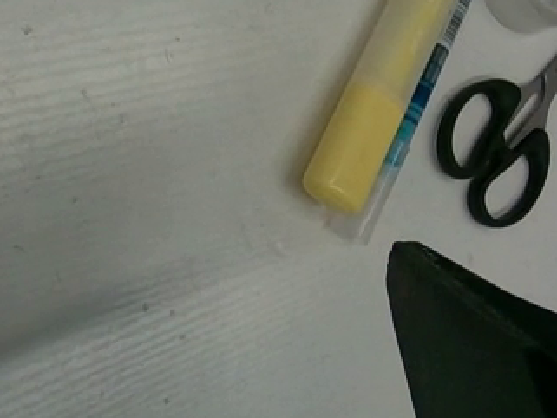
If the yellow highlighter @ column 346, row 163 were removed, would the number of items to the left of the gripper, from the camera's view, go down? No.
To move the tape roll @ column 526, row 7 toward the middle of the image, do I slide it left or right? Left.
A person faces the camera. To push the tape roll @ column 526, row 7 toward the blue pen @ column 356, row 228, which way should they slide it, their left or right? Right.
